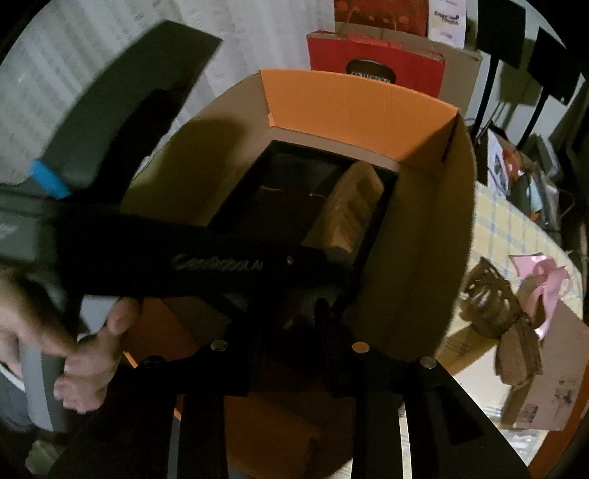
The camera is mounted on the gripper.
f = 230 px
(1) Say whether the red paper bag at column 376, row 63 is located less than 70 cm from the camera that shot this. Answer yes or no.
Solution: Yes
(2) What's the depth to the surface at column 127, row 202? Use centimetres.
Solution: About 17.5 cm.
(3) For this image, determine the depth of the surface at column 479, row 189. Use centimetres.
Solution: The surface at column 479, row 189 sits about 19.6 cm away.
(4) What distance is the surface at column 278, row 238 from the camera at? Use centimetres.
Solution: Close to 19.5 cm.
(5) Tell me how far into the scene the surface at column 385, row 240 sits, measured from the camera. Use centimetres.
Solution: Depth: 19.3 cm.
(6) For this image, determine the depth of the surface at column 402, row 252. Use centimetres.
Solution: Roughly 18.5 cm from the viewpoint.
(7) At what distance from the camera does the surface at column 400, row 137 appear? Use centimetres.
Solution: I'd estimate 19.9 cm.
